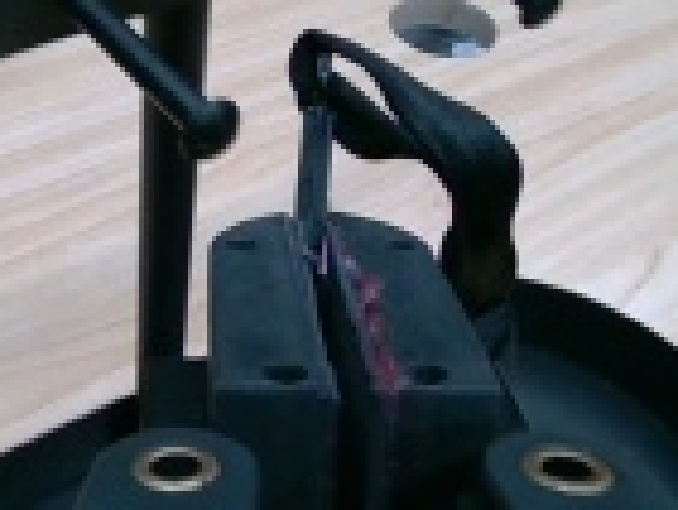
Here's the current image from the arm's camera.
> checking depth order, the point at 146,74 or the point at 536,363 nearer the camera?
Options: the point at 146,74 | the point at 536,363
the point at 146,74
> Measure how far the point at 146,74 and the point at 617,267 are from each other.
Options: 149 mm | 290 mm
290 mm
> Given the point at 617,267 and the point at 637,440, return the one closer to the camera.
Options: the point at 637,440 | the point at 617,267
the point at 637,440
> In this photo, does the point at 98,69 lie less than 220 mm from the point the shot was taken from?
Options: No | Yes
No
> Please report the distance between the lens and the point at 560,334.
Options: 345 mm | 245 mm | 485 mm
345 mm
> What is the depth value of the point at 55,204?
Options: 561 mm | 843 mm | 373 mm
373 mm
